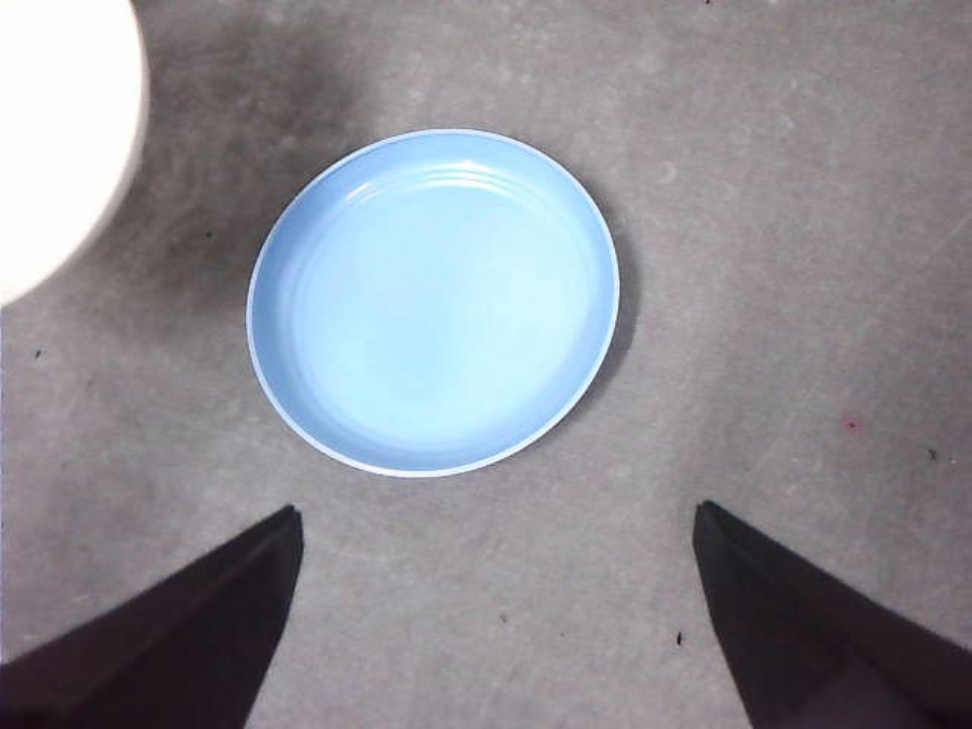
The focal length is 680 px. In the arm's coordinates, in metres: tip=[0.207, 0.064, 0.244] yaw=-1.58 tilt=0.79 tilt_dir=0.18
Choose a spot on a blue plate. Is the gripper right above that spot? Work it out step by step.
Blue plate: pixel (433, 302)
Where the gripper would land: (582, 608)
Error right in the image ≈ -0.074 m
Error up in the image ≈ 0.159 m
Image right, in the arm's axes = (cos(yaw), sin(yaw)) = (cos(-1.58), sin(-1.58)) = (-0.009, -1.000)
Image up, in the arm's axes = (-sin(yaw), cos(yaw)) = (1.000, -0.009)
Move = error right × image right + error up × image up = -0.074 × (-0.009, -1.000) + 0.159 × (1.000, -0.009) = (0.160, 0.073) m
Target = tip + move = (0.207, 0.064) + (0.160, 0.073) = (0.367, 0.137) m
Distance to move = √(0.160² + 0.073²) = 0.176 m
Lined up (within 0.02 m)? 0.176 ≥ 0.02, so no
